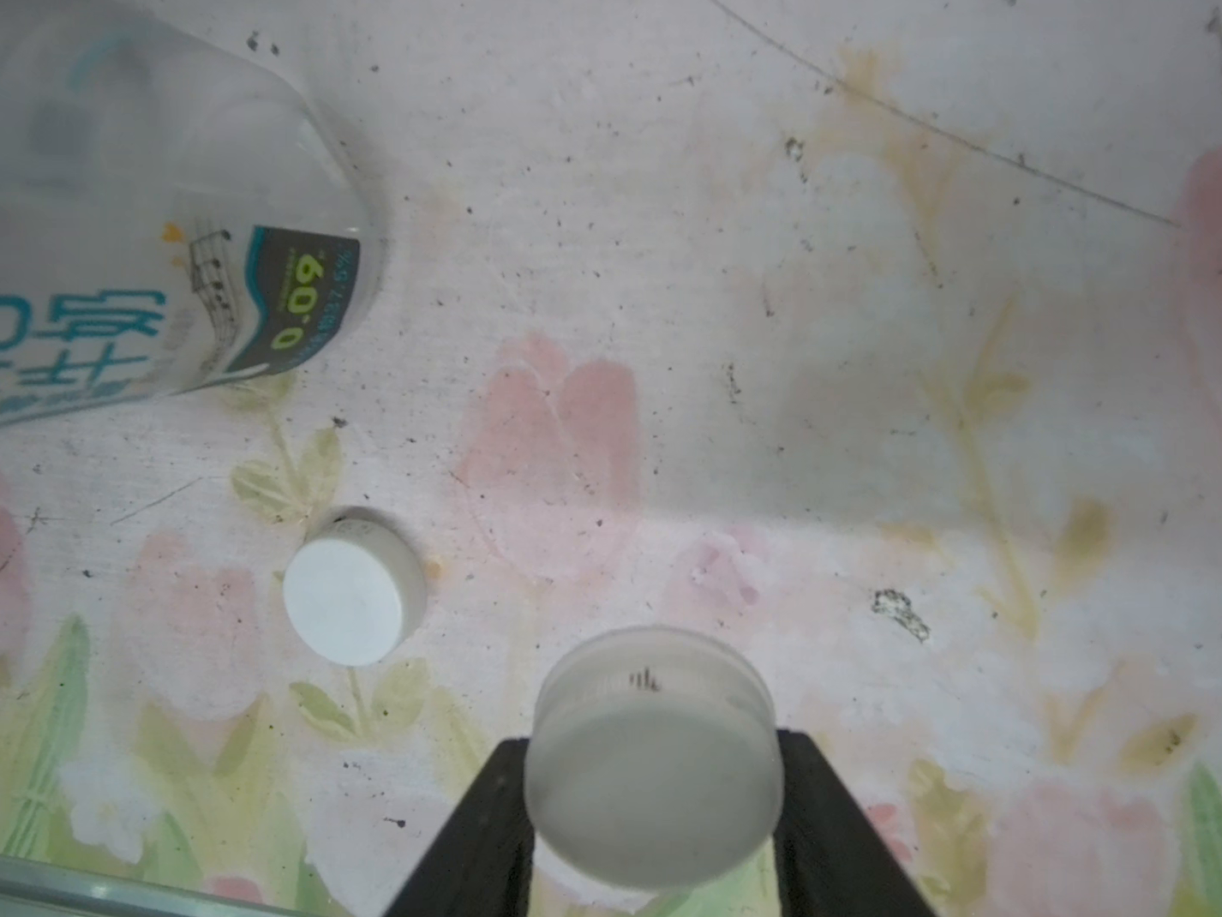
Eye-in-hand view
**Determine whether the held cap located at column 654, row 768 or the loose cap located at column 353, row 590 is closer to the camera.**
That would be the held cap.

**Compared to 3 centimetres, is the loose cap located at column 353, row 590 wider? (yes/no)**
Yes

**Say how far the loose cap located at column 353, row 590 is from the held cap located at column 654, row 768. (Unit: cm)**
They're about 12.3 centimetres apart.

